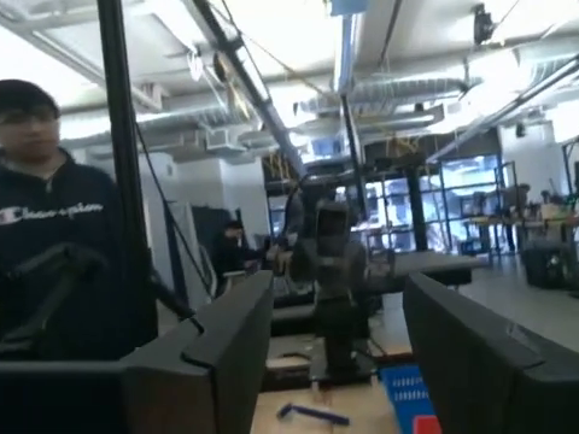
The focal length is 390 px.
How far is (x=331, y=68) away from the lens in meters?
4.252

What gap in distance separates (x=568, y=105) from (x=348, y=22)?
3184mm

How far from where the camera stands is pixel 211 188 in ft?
15.869

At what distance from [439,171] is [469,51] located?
4.665 feet

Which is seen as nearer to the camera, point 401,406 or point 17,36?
point 401,406

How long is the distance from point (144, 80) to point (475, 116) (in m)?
3.860

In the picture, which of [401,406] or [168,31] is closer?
[401,406]

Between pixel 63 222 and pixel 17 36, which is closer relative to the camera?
pixel 63 222

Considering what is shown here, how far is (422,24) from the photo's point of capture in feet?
11.833

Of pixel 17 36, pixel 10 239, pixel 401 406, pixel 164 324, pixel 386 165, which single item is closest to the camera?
pixel 401 406

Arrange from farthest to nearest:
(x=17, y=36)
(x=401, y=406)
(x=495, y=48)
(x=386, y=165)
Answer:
1. (x=495, y=48)
2. (x=17, y=36)
3. (x=386, y=165)
4. (x=401, y=406)

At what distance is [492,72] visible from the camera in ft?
13.872

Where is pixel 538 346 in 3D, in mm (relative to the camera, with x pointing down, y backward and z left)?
(22, -63, -42)

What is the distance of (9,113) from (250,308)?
1.070 metres

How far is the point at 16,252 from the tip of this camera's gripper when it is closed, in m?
0.958

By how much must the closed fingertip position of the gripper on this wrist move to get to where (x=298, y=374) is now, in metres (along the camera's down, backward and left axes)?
(0.276, -0.624, -0.002)

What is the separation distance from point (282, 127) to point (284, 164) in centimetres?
46.9

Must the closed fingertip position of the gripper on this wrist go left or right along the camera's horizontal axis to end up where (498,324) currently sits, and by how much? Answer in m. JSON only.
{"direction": "right", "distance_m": 0.023}

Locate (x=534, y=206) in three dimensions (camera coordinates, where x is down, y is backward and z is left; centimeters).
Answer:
(-12.3, -451.2, -292.9)

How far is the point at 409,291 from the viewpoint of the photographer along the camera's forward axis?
3.91 inches

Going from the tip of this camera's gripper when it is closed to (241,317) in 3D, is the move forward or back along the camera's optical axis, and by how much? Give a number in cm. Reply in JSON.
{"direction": "back", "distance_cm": 3.1}

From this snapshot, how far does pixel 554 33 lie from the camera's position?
12.753ft

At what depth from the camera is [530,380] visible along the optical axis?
0.179 ft

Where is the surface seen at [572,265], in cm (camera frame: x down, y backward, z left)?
(53.9, -415.1, -312.9)

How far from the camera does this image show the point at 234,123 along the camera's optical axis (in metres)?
4.863

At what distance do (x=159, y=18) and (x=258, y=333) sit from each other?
3.563 m

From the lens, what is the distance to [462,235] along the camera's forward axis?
4795 millimetres
